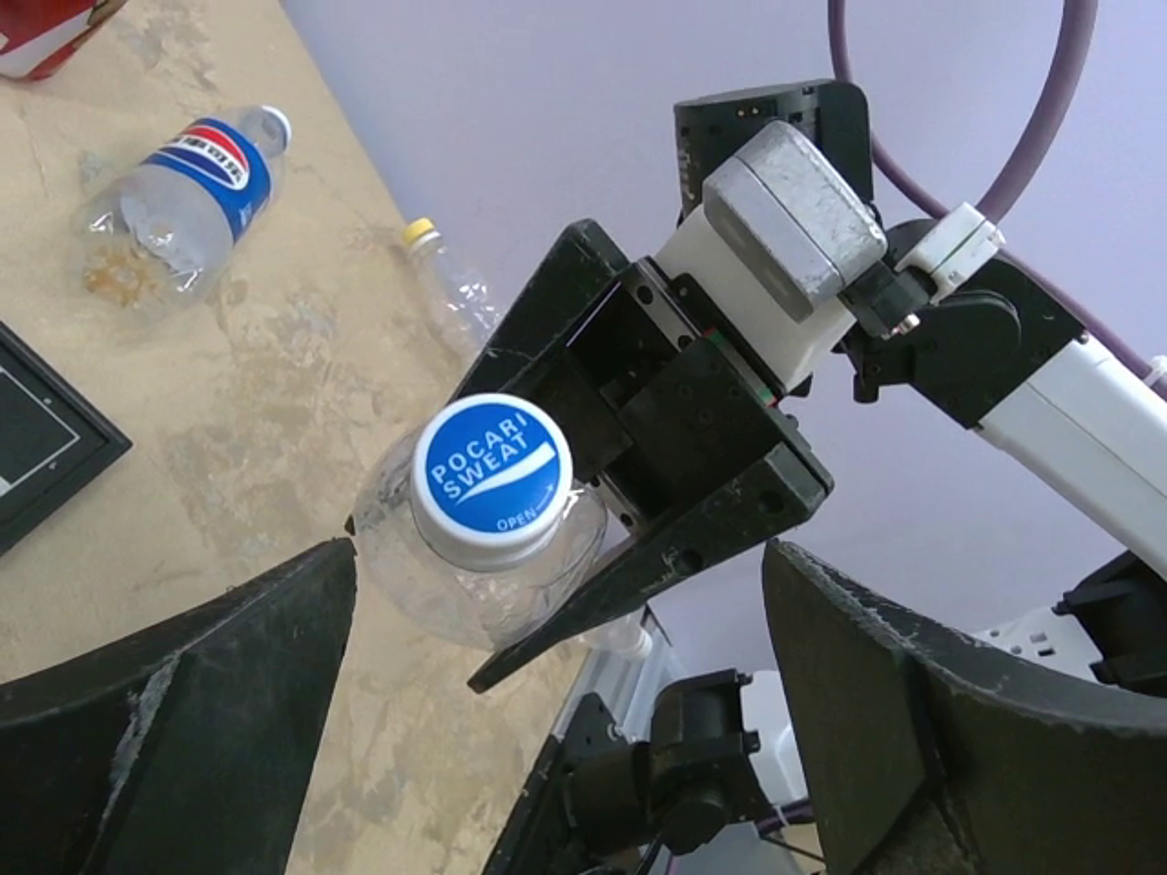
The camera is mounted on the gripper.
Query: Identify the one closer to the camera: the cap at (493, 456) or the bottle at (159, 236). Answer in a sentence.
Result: Checking the cap at (493, 456) against the bottle at (159, 236), the one with less depth is the cap.
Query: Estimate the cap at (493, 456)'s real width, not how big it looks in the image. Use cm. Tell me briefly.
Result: The cap at (493, 456) measures 2.9 centimeters across.
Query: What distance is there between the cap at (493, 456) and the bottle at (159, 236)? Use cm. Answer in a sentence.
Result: The 3D distance between the cap at (493, 456) and the bottle at (159, 236) comes to 29.0 centimeters.
